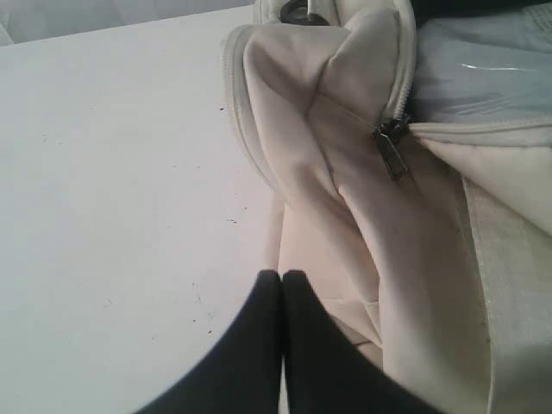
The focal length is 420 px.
does pixel (485, 216) sit closer to the lens than pixel (528, 389) does
No
does pixel (469, 149) sit closer to the lens than pixel (135, 321) does
Yes
does pixel (457, 103) sit closer to the lens than pixel (304, 374) does
No
camera to pixel (47, 44) distance pls
(Unit: inches)
24.5 in
Pixel (47, 44) is how far from pixel (304, 374)? (Unit: inches)
27.1 in
If you measured straight from pixel (457, 103) to pixel (528, 389) with a ruler, what would you get? (Unit: inches)
7.2 in
